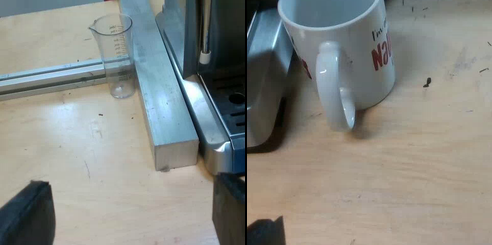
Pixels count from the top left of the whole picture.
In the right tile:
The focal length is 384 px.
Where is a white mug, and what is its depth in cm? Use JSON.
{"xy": [342, 44], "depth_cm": 28.8}
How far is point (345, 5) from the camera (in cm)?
34.1
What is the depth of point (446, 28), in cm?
41.0
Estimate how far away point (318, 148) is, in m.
0.337
